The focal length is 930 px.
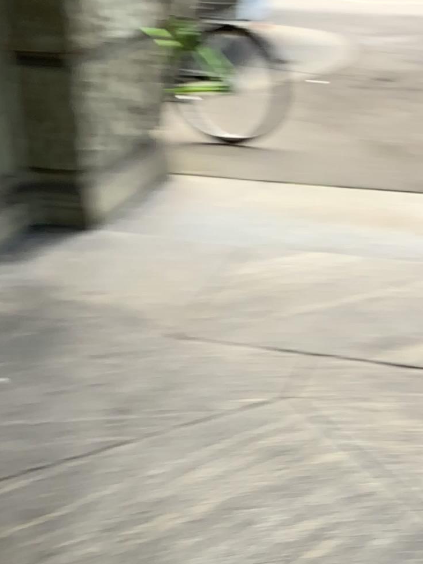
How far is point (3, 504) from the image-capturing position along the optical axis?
2358mm

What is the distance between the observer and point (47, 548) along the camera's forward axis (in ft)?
7.22

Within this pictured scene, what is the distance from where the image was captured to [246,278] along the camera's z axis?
3666 millimetres

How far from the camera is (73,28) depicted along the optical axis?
159 inches

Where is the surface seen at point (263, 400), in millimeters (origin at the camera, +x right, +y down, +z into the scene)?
(159, 359, 2797)

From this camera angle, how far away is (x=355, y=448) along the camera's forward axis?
254 centimetres

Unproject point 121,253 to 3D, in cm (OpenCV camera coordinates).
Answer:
(-38, -12, 396)

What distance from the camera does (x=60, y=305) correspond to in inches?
136

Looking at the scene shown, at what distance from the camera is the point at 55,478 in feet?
8.06

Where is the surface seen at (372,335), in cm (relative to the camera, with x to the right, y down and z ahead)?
(56, 18, 317)

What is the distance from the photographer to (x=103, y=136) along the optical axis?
4.25m

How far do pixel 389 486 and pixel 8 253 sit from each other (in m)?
2.17

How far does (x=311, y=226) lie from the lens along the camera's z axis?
167 inches
